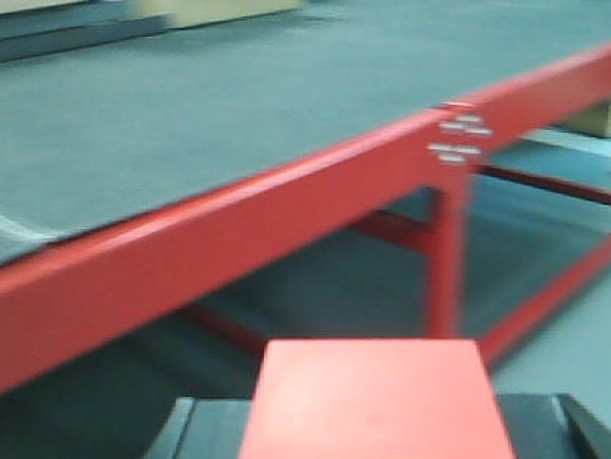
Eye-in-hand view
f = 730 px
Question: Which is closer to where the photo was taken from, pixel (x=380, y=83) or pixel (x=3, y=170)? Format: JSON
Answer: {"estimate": "pixel (x=3, y=170)"}

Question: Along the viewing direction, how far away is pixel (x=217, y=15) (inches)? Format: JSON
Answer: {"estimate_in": 66.7}

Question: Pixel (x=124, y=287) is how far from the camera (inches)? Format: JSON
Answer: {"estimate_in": 28.2}

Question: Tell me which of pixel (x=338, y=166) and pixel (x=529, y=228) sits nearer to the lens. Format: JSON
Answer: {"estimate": "pixel (x=338, y=166)"}

